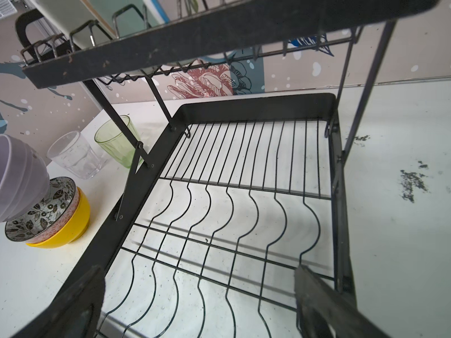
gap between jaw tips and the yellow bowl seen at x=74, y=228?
32.6 cm
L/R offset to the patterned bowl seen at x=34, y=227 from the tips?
left by 29.7 cm
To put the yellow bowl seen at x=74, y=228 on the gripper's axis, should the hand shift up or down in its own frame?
down
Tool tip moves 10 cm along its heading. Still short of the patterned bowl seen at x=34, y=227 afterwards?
yes
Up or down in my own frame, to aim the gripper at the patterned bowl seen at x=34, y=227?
down
